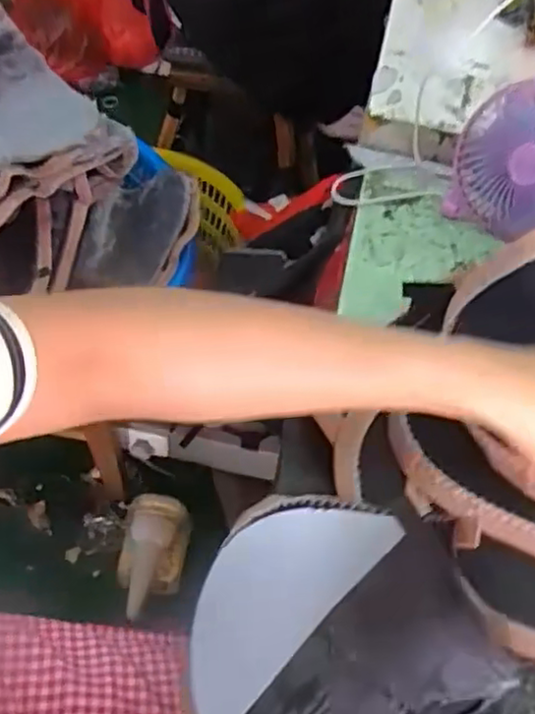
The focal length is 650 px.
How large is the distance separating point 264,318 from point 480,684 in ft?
0.681

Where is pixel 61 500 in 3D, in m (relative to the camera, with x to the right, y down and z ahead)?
(-0.382, 0.266, 1.176)

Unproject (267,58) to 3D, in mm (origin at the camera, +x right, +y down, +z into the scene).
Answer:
(-3, -562, 1256)

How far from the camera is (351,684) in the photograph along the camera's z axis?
0.338 meters

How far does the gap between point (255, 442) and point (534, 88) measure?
1.956 ft

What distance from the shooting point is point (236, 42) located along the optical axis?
120.1 cm

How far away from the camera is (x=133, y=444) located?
102.4cm

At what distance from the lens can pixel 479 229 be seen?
626 millimetres

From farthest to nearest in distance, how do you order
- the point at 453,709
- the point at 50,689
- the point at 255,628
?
the point at 50,689
the point at 255,628
the point at 453,709

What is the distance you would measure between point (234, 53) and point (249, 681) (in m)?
1.152

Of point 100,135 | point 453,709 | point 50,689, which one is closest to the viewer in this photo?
point 453,709

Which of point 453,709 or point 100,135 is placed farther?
point 100,135

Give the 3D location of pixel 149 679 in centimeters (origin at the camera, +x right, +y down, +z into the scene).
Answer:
(-8.5, 23.2, 45.8)

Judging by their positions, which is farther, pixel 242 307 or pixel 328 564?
pixel 328 564

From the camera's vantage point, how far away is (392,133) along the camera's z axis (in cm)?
67.6

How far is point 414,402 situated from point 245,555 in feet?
0.484

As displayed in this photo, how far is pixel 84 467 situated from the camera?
1167mm

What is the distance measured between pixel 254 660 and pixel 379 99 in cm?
55.6

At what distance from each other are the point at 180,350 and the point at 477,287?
212mm

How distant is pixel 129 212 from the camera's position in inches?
32.10

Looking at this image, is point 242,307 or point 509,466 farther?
point 509,466

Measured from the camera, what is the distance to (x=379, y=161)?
67.8 cm

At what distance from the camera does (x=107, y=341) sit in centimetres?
31.4
